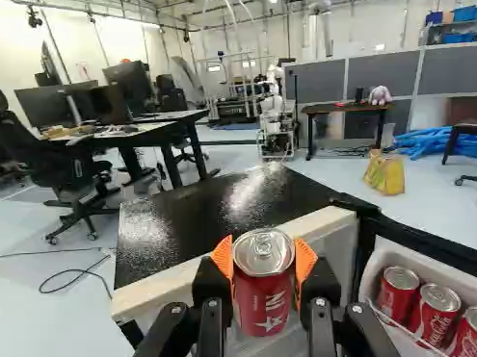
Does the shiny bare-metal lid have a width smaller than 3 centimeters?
no

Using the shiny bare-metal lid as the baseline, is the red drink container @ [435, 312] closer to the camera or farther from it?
farther

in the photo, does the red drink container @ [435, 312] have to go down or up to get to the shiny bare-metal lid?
up

